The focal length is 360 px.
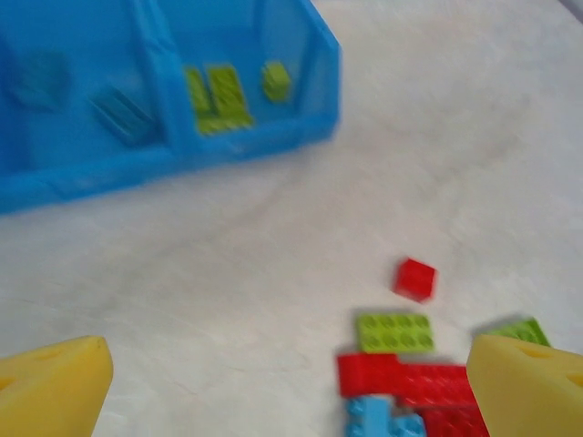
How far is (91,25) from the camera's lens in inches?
15.73

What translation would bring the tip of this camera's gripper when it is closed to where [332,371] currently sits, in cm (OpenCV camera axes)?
(3.7, 9.2, 20.5)

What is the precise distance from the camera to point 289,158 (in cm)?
39.3

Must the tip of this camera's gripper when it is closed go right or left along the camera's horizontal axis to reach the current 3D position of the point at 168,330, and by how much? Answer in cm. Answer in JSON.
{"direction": "left", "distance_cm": 9.8}

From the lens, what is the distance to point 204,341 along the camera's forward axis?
0.960 feet

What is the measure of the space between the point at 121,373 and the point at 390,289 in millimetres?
242

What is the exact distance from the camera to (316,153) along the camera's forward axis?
402 mm

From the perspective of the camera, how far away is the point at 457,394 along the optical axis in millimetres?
287

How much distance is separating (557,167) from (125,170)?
1.681 ft

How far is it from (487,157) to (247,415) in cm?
40.1

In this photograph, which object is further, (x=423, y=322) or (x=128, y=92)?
(x=128, y=92)

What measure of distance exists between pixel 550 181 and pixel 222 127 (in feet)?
1.33

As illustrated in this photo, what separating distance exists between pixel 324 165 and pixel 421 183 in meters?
0.11

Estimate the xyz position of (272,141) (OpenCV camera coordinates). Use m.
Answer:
(-0.013, -0.075, 0.345)

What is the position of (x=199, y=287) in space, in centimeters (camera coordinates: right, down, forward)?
(-7.6, 5.9, 31.2)

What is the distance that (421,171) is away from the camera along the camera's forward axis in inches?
16.38

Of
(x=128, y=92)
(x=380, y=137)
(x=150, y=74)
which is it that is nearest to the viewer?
(x=150, y=74)

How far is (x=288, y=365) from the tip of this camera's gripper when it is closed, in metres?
0.22

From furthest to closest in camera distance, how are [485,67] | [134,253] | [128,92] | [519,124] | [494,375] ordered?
[485,67] > [519,124] > [128,92] > [134,253] > [494,375]

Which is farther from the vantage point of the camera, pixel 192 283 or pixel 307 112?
pixel 307 112

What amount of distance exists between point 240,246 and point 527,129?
42.7 centimetres

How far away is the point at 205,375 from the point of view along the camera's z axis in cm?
28.1

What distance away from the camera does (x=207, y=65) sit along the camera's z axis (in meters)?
0.43

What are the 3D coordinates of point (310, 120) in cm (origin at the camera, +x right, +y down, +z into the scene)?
(2.3, -9.6, 34.7)

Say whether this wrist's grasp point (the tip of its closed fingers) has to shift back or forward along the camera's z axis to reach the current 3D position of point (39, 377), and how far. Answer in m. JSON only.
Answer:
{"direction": "back", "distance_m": 0.025}

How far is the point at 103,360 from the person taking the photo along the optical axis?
0.09m

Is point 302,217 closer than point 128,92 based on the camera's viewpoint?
Yes
